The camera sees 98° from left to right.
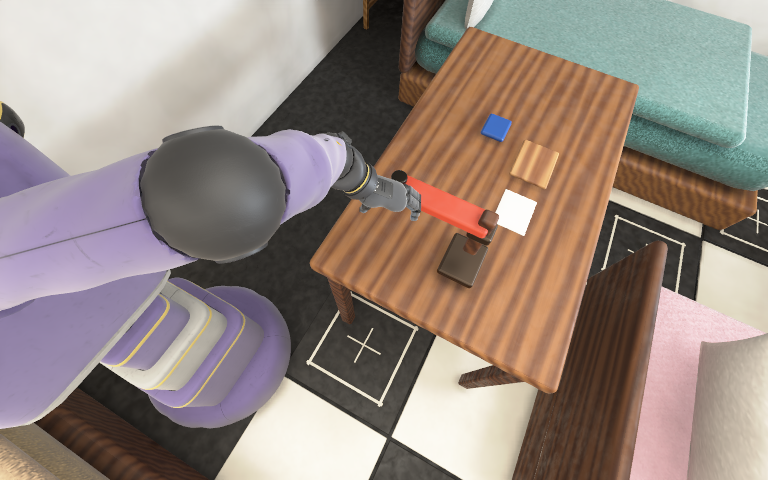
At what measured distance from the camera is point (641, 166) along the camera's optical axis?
1.820 m

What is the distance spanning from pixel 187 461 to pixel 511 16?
8.546 ft

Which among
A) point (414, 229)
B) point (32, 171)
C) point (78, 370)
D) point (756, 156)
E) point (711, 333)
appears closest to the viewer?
point (32, 171)

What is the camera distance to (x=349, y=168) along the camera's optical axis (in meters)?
0.515

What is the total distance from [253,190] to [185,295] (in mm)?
974

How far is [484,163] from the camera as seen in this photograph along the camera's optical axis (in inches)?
42.53

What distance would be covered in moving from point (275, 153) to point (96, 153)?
150.8cm

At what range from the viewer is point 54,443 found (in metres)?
1.059

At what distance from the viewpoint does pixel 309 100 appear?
7.341 feet

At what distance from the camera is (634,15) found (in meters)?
1.861

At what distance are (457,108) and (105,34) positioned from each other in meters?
1.249

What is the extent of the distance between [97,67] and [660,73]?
242.7cm

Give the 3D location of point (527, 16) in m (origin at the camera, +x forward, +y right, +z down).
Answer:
(1.823, 0.775, -1.207)

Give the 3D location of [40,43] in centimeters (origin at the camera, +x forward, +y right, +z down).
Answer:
(103.1, -104.9, -60.0)

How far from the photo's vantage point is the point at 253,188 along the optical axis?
21.5 cm

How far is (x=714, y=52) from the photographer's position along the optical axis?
5.728 feet

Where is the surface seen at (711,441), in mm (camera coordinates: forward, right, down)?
(921, 894, 550)

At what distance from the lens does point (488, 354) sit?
82.9 cm

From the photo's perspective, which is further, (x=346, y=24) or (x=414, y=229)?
(x=346, y=24)

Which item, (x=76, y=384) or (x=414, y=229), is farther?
(x=414, y=229)

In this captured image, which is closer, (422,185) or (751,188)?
(422,185)

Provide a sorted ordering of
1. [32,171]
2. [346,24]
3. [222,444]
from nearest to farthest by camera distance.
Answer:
[32,171] < [222,444] < [346,24]

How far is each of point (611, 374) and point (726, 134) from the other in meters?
1.318
